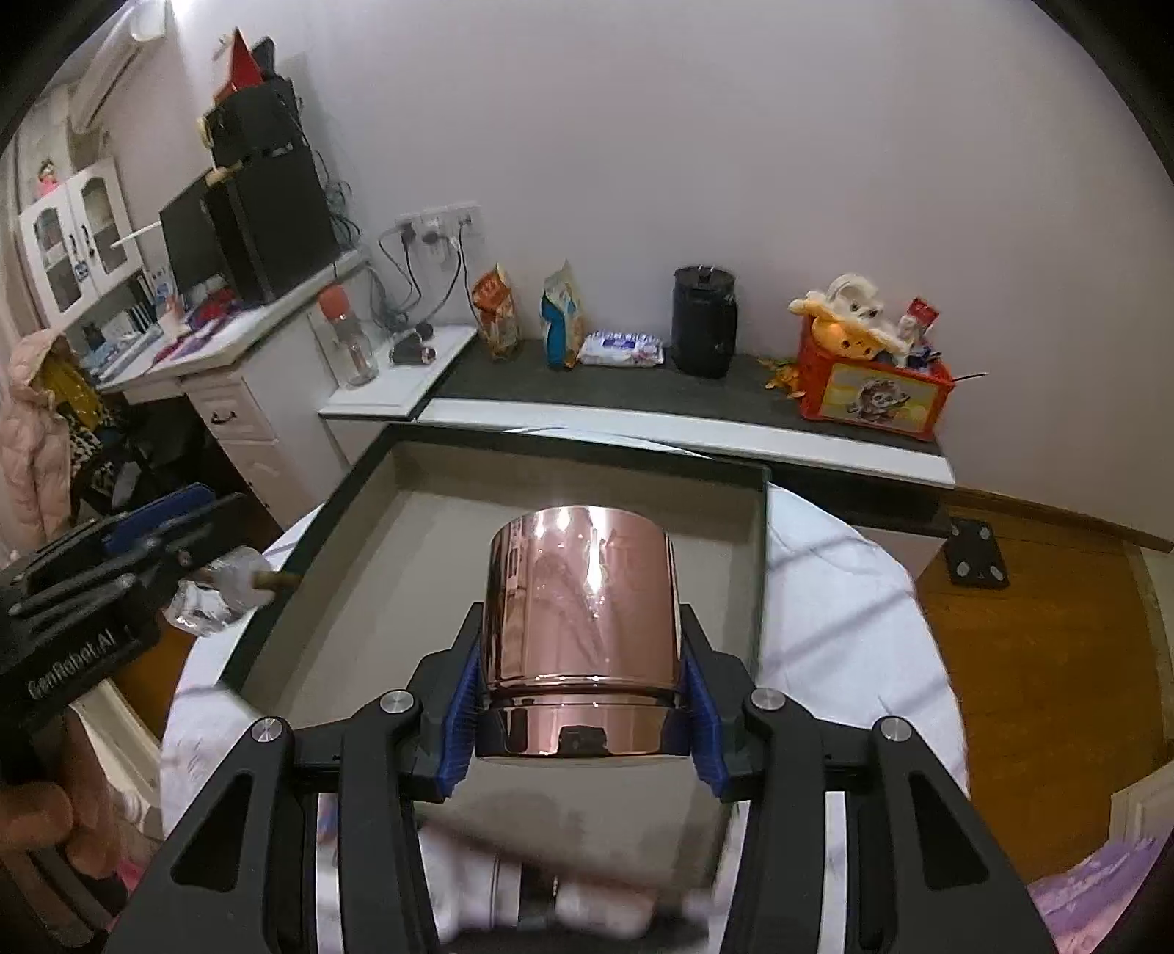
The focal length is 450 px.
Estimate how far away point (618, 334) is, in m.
1.08
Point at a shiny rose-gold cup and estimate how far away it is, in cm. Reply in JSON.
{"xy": [580, 627], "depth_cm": 8.7}
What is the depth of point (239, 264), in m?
0.74
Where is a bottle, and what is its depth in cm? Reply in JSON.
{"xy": [332, 299], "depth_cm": 85.7}
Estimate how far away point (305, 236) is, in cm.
84.5
